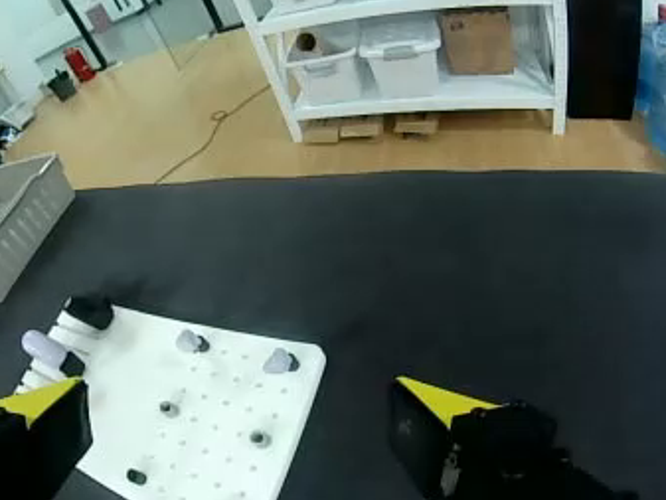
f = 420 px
How far is it from the surface at [540, 85] over to the surface at [514, 437] in m?
Around 1.72 meters
Is the surface at [263, 423] located more distant from the camera compared to the surface at [514, 437]? (Y/N)
Y
Report the depth value at the surface at [548, 113]. I need it in m.
Around 1.55 meters
How far from the surface at [548, 113] is the surface at [267, 64] in m?
Around 1.20 meters
Is the surface at [176, 172] at a shallower depth than the surface at [540, 85]? (Y/N)
N
